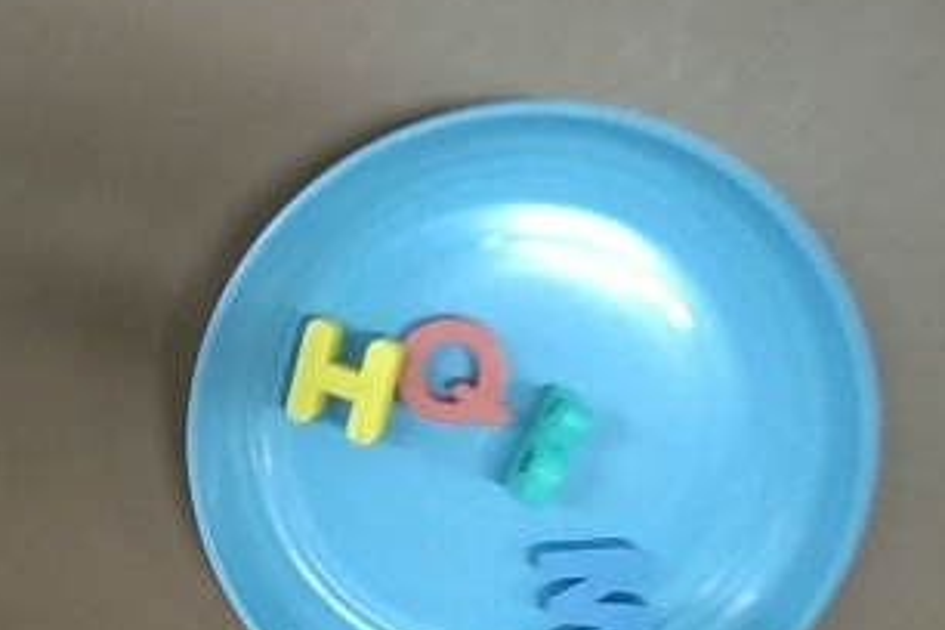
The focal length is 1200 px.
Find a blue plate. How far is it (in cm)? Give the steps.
Position in the image: (711, 316)
Edge pixels: (186, 435), (878, 435)
Span in the image = 878 - 186 = 692 px
Actual span ≈ 19.7 cm
Distance from the camera = focal length * actual span / span in the image = 1200 * 19.7 / 692 = 34.2 cm
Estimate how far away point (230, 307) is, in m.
0.34
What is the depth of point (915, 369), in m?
0.36
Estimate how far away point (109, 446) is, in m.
0.37
